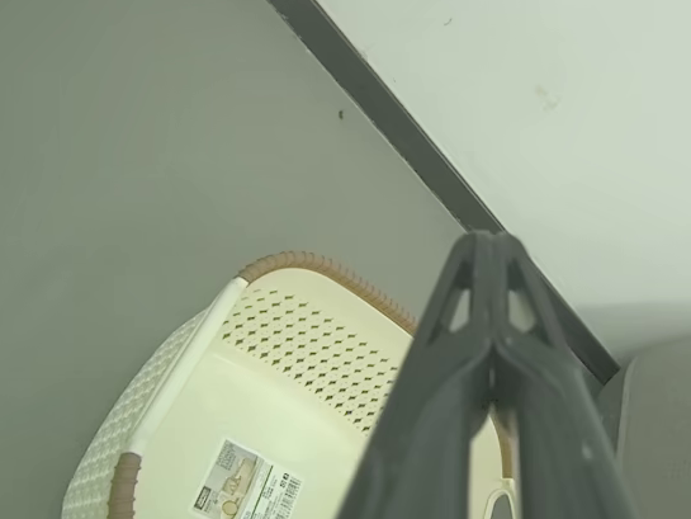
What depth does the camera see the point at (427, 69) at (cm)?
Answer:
The point at (427, 69) sits about 66.6cm away.
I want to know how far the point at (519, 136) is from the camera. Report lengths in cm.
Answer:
About 67.2cm from the camera.
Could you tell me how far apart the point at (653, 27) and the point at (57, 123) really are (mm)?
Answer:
Somewhere around 528mm.
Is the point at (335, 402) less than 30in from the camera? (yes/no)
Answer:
yes
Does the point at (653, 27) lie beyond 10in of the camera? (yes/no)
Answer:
yes
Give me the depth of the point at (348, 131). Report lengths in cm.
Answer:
Somewhere near 74.7cm.
